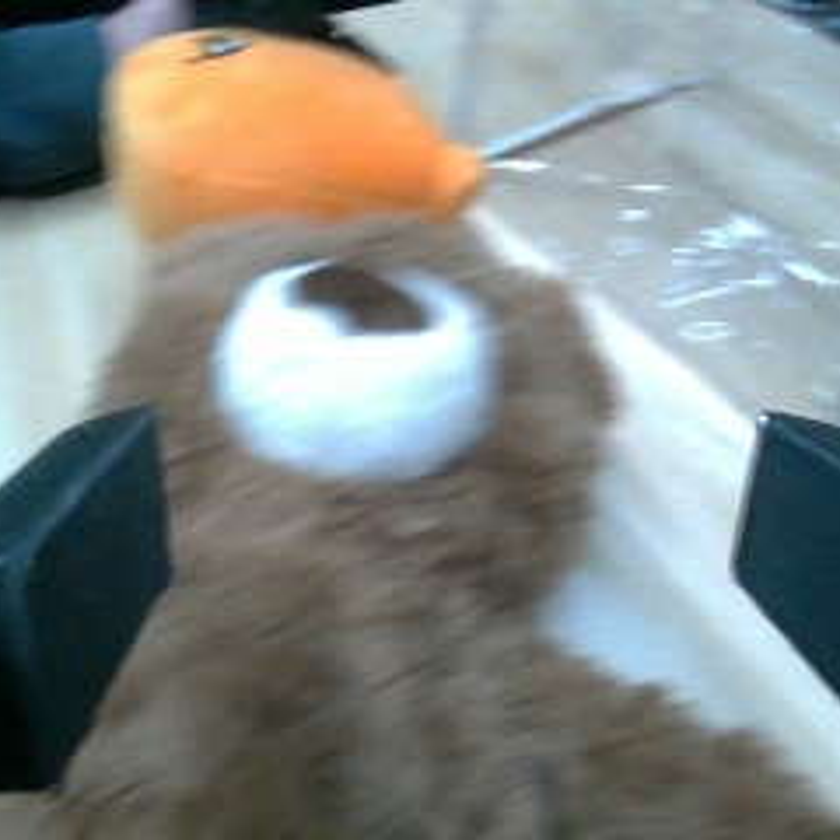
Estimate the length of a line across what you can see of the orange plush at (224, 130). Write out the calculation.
Physical size ~ 12.2 cm
Edges: (108, 140), (429, 113)
Apparent size = sqrt((429 - 108)**2 + (140 - 113)**2) = 322 px
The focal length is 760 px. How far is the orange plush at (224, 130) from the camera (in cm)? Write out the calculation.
Depth = focal length * physical size / apparent size = 760 * 12.2 / 322 = 28.8 cm
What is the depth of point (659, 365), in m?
0.313
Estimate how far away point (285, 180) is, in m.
0.266
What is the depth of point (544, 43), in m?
0.516
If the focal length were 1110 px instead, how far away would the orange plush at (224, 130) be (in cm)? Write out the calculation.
Depth = focal length * physical size / apparent size = 1110 * 12.2 / 322 = 42.1 cm
